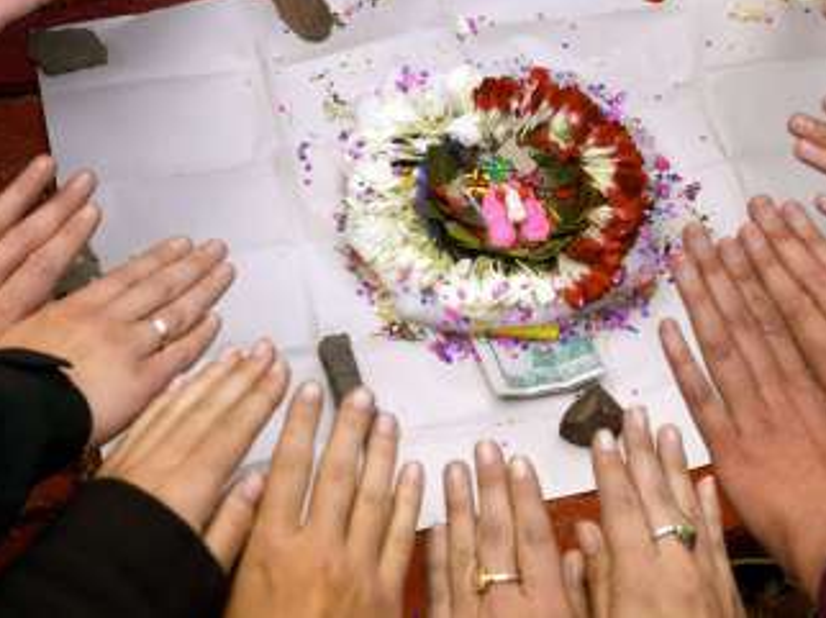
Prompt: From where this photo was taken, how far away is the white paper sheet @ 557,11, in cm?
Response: 128.7 cm.

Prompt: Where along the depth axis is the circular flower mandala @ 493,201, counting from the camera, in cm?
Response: 117.1 cm.

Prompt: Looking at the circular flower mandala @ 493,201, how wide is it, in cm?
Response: 18.2 cm.

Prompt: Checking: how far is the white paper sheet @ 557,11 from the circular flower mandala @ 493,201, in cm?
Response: 17.7 cm.

